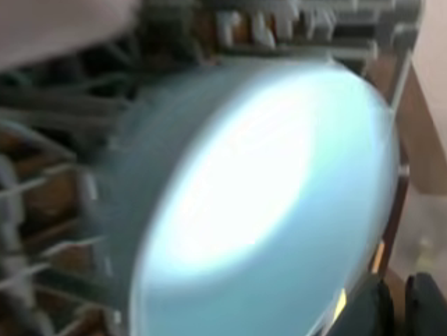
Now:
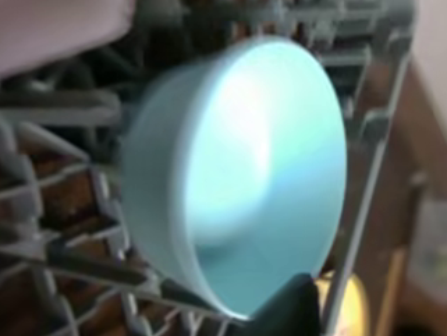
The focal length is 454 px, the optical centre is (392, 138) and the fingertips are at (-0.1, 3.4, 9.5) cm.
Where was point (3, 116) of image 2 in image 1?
out of view
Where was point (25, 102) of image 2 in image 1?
[5, 100]
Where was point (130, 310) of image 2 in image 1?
[112, 319]
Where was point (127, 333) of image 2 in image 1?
out of view
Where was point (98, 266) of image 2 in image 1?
[76, 284]
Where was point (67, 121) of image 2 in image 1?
[52, 121]
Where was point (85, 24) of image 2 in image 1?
[88, 22]
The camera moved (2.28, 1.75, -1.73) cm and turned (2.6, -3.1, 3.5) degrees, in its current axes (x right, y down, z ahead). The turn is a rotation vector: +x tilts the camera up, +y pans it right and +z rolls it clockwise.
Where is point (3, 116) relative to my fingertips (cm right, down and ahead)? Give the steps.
In image 1: out of view, so can't triangulate
Estimated depth ≈ 19.9 cm
Right of the camera ≈ -17.3 cm
Down from the camera ≈ -1.0 cm
From the fingertips = (right, down, depth) − fingertips = (-17.3, -1.0, 19.9) − (-0.1, 3.4, 9.5) = (-17.2, -4.4, 10.4) cm
Would closing now pinch that exact spot? no
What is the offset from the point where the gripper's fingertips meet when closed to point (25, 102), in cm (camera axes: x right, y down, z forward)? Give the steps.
In image 1: (5, 100)
Lens distortion: small
Without the rotation = (5, 100) rotated by (-2.6, 3.1, -3.5) degrees = (45, 144)
Disparity in y = 144 − 102 = 42 px
Pixels from centre = 144 − 138 = 6 px
Depth = (focal length × move down − pixels from centre × move ahead) / disparity = (454 × 1.75 − 6 × (-1.73)) / 42 = (794.5 − (-10.38)) / 42 = 804.88 / 42 = 19.2 cm
Right of the camera ≈ -15.7 cm
Down from the camera ≈ -1.5 cm
From the fingertips = (right, down, depth) − fingertips = (-15.7, -1.5, 19.2) − (-0.1, 3.4, 9.5) = (-15.6, -4.9, 9.7) cm
Would closing now pinch that exact spot? no
